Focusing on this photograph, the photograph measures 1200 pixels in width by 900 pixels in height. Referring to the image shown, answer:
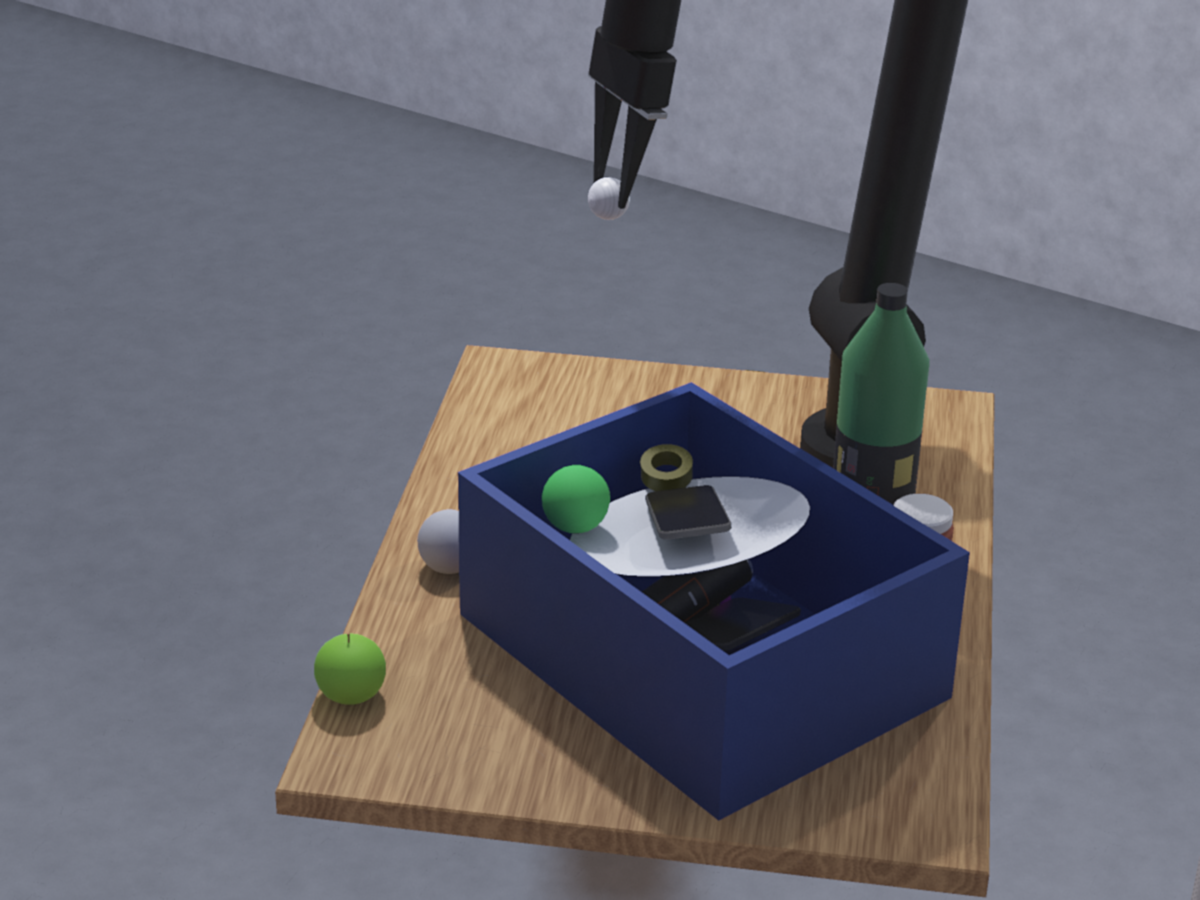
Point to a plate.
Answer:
(749, 535)

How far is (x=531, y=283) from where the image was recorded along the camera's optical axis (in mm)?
4967

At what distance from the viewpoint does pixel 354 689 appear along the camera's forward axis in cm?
214.6

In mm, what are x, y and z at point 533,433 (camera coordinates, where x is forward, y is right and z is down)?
(2619, -77, -19)

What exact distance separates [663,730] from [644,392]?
71.3cm

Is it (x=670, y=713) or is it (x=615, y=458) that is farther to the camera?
(x=615, y=458)

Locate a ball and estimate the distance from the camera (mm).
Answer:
(440,542), 2330 mm

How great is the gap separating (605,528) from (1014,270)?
2.95 metres

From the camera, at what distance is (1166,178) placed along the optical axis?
4728 mm

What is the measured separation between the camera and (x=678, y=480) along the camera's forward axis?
229.9cm

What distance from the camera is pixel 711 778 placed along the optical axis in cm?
203.2

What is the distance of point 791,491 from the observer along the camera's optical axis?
2247 millimetres

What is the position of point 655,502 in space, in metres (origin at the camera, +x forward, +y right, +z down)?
(2.258, 0.055, 0.052)

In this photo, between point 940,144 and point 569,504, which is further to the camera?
point 940,144

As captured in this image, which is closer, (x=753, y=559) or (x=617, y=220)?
(x=753, y=559)

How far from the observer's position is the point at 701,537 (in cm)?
222.1

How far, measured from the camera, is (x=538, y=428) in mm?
2629

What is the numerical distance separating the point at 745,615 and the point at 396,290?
282.7cm

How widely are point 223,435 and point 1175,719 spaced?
1862 mm
